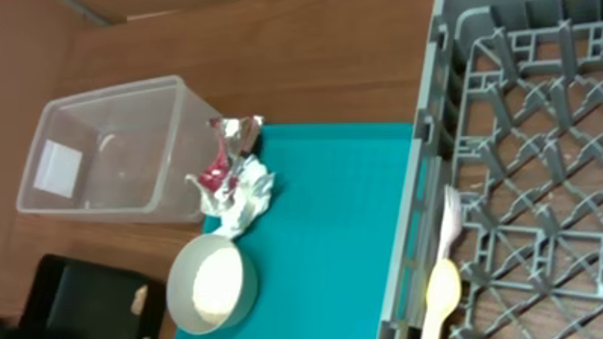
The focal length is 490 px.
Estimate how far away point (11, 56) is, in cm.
90.4
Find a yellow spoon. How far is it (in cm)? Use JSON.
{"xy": [445, 277], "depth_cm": 43.5}
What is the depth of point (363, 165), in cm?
57.0
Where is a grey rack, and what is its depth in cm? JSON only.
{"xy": [602, 67], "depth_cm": 45.4}
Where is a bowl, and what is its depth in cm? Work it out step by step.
Location: (213, 277)
Edge pixels: (212, 235), (212, 330)
Apparent span = 330 − 235 = 95 px
Real span ≈ 11.7 cm
Depth = focal length × real span ÷ apparent span = 490 × 11.7 ÷ 95 = 60.3 cm
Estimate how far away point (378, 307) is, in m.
0.52
